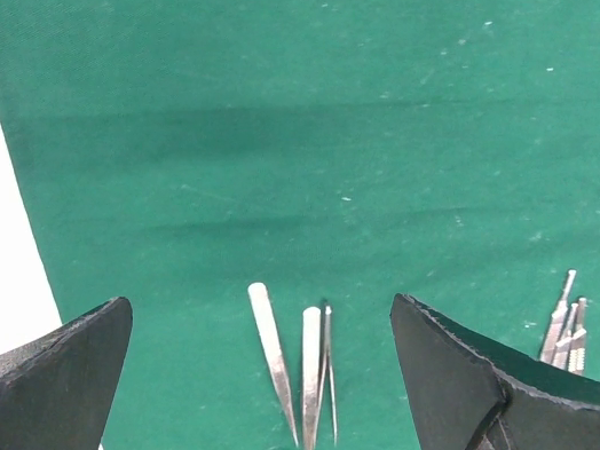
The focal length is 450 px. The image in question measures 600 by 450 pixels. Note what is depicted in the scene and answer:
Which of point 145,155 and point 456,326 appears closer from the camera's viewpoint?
point 456,326

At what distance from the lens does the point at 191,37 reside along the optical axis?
193 mm

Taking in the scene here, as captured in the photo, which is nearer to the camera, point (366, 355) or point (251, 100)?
point (251, 100)

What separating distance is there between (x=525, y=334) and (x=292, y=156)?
0.668ft

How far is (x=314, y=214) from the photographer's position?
239 mm

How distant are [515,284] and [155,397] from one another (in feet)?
0.786

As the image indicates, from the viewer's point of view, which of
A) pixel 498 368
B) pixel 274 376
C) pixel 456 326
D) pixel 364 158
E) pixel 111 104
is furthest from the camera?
pixel 274 376

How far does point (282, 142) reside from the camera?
21.9 cm

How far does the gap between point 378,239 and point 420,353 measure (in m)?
0.135

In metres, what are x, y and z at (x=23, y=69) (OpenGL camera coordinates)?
(-0.120, 0.068, -0.189)

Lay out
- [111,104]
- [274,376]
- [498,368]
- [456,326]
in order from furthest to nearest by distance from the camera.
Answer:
[274,376]
[111,104]
[456,326]
[498,368]

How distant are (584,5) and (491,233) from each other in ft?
0.392

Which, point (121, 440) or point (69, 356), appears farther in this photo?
point (121, 440)

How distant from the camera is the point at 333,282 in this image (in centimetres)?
26.0

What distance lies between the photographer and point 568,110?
0.759 ft

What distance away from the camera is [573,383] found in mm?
77

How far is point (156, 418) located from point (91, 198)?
0.160 meters

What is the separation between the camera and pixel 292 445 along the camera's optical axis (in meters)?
0.320

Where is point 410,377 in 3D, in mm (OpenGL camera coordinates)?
(32, -44, -129)

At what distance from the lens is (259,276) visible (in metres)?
0.252

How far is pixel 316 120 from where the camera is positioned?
0.712 ft

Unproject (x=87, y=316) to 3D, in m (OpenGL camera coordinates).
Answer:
(-0.059, -0.025, -0.121)

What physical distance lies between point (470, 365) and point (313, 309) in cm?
18.3
